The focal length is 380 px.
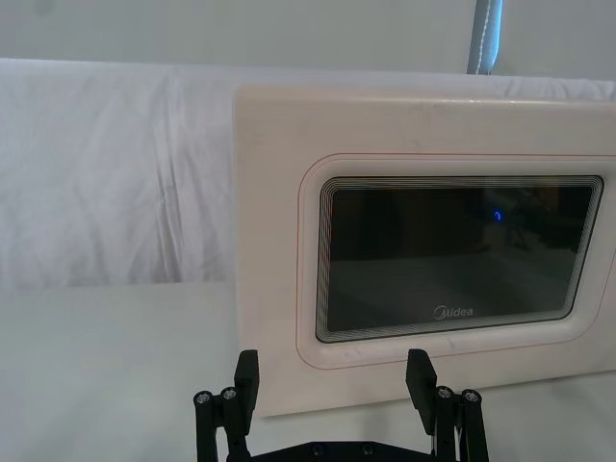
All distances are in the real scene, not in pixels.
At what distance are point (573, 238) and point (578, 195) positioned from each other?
3.7cm

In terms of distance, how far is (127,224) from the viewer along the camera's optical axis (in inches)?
23.33

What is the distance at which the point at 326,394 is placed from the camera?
29.7cm

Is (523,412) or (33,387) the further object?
(33,387)

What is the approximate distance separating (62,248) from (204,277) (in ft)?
0.724

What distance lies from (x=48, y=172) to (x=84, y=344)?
0.288m

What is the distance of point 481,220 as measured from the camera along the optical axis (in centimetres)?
28.3

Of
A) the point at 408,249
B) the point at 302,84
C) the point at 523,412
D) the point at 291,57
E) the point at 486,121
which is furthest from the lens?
the point at 291,57

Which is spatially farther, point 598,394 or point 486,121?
point 598,394

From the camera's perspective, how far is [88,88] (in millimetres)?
532

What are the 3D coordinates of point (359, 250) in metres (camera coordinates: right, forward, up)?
(0.034, 0.267, -0.013)

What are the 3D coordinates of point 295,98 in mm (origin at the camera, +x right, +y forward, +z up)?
(-9, 219, 77)

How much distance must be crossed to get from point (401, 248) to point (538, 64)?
0.850 metres

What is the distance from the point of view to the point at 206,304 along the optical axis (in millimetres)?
495

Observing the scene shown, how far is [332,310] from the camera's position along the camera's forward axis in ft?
0.915

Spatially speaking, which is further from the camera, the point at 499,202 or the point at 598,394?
the point at 598,394

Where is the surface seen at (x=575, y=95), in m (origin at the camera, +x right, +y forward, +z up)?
(0.448, 0.639, 0.230)

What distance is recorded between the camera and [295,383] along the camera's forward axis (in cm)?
28.6

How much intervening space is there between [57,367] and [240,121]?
1.086ft

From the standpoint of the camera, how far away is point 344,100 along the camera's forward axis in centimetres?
22.5

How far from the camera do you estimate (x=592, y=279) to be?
1.053ft

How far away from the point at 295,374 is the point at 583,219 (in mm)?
260

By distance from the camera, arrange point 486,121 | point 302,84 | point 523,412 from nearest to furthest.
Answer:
point 486,121
point 523,412
point 302,84
